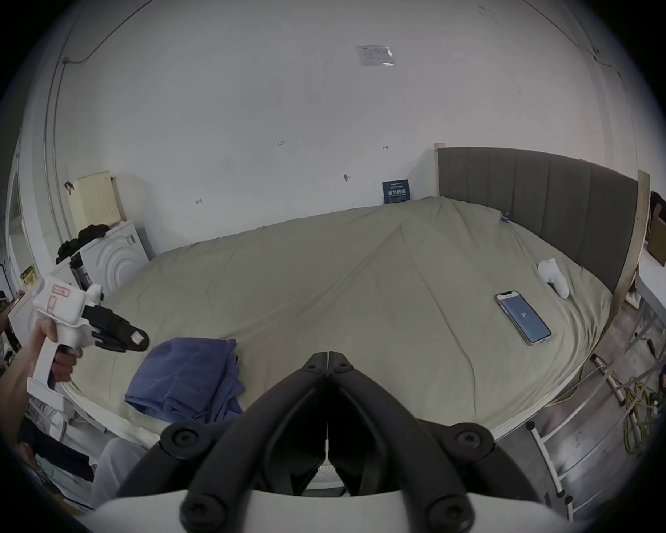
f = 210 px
Give the range difference of the surface at (458,124) relative to the surface at (407,343).
Answer: By about 68.5 cm.
Could you estimate how far the surface at (487,312) is from the camera?
Answer: Approximately 32.4 cm.
How far off is the surface at (379,287) from whoever took this picture?
Answer: Somewhere near 46.1 cm.
The surface at (487,312) and the surface at (367,209): distance?
Answer: approx 84.5 cm
Tell me how far into the scene the surface at (405,153) sits, measured from the camera.
Answer: Looks like 110.5 cm.
How much distance separates the camera from the surface at (337,150)?
Answer: About 108.7 cm.
Checking: how far is the surface at (405,153) from the surface at (337,150)?
Answer: Roughly 42.3 cm.
